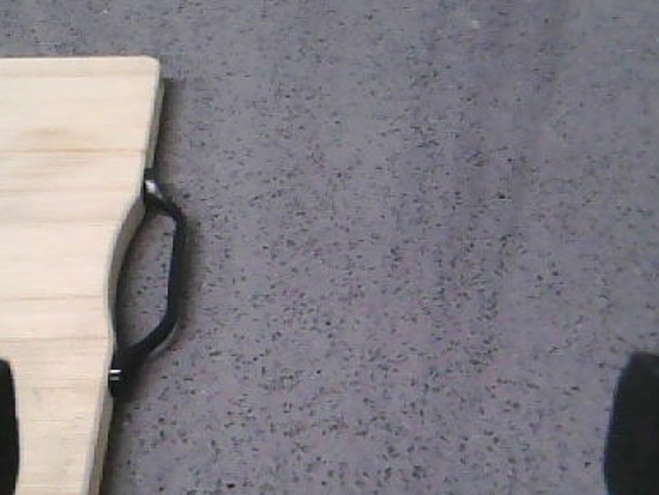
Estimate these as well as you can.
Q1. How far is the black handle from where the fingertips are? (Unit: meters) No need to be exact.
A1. 0.21

